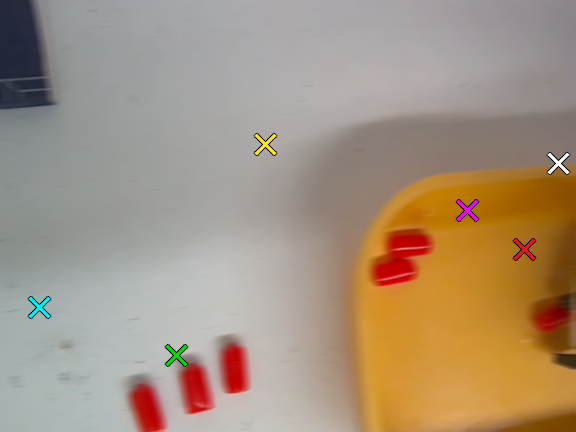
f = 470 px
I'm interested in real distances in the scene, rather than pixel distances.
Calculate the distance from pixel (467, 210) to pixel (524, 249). approximately 5.2 cm
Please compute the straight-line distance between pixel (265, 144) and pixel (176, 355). approximately 11.8 cm
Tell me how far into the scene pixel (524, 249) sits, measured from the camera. approximately 27.8 cm
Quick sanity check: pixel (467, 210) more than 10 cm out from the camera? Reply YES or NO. YES
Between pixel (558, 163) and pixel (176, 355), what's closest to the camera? pixel (176, 355)
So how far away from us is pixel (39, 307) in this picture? approximately 24.4 cm
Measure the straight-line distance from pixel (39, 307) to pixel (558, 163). approximately 30.9 cm
